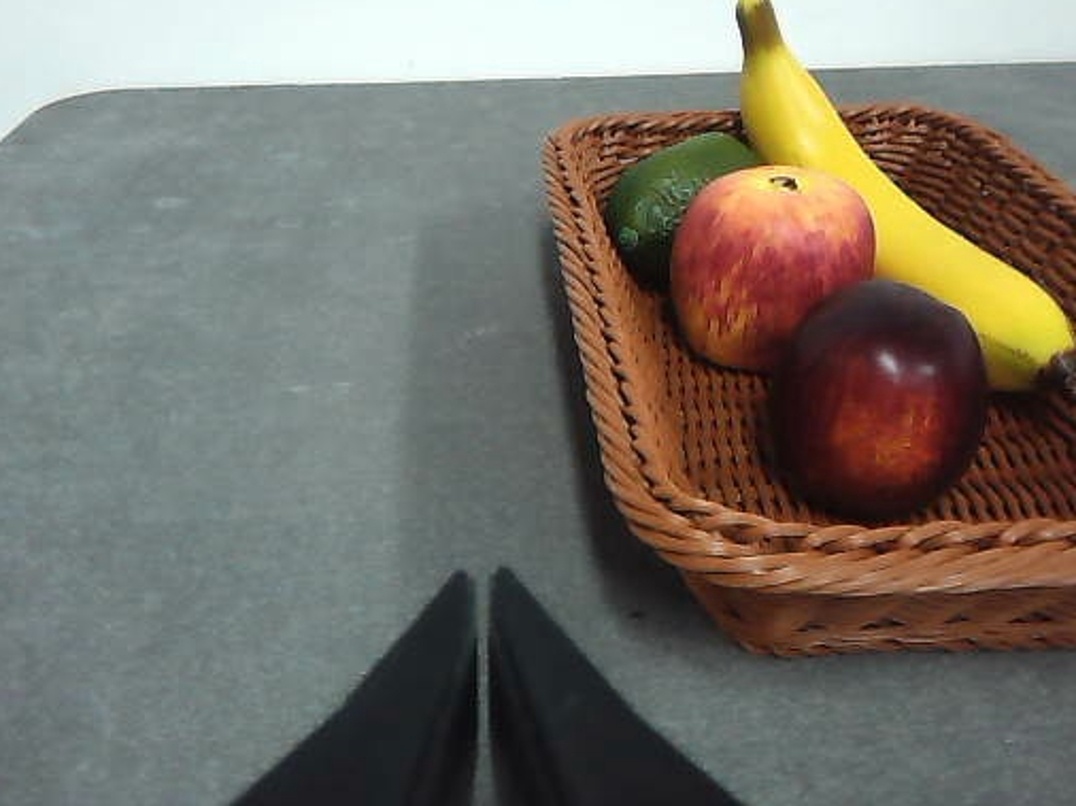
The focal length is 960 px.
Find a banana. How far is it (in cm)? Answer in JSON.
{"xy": [894, 217], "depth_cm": 36.8}
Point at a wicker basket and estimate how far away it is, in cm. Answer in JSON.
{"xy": [639, 432], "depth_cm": 24.3}
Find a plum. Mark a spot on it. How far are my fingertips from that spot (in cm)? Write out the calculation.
Where the fingertips would meet: pixel (491, 599), depth ≈ 12.3 cm
Plum: pixel (877, 398), depth ≈ 26.2 cm
Ahead = object depth − fingertip depth = 26.2 − 12.3 = 13.9 cm
Right of the fingertips ≈ 10.5 cm
Down from the fingertips ≈ -2.1 cm
Straight-line distance = √(ahead² + right² + down²) = √(13.9² + 10.5² + (-2.1)²) = 17.5 cm
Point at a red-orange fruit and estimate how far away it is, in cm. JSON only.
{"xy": [770, 262], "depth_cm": 32.0}
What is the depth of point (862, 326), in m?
0.27
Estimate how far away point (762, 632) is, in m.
0.24
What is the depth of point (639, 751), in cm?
8.0
